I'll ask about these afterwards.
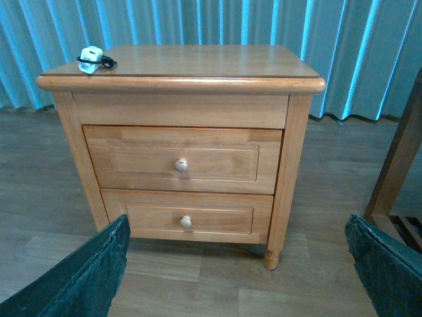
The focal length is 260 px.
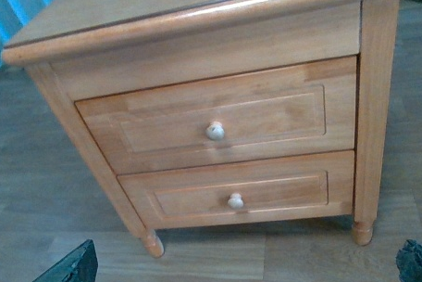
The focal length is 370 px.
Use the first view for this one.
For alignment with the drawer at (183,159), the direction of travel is left.
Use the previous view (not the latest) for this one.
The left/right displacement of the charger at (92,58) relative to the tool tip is 0.200 m left.
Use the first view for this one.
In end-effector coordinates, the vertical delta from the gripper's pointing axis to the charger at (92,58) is 0.004 m up.
